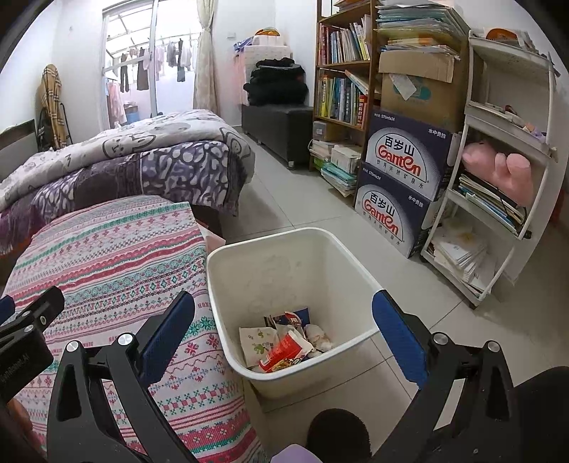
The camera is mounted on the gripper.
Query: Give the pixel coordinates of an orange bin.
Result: Not in this picture.
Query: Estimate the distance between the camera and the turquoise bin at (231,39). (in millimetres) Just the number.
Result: Not in frame.
